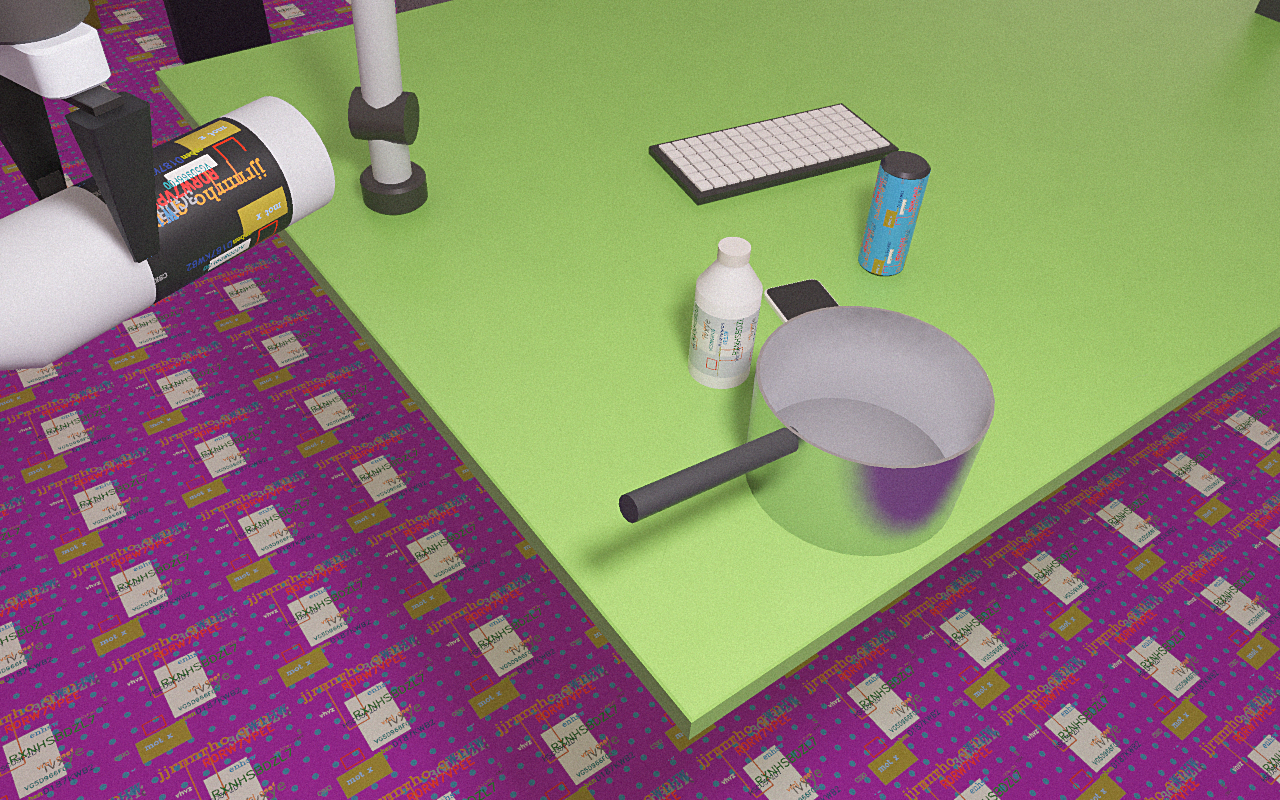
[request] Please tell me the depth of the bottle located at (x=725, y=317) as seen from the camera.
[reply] Roughly 0.965m.
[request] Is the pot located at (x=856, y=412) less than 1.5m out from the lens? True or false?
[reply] True.
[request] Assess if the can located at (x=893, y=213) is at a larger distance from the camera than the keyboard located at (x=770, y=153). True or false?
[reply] False.
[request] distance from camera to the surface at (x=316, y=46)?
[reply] It's 1.514m away.
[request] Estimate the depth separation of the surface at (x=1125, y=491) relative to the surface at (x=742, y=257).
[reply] The surface at (x=1125, y=491) is 1.198m farther back.
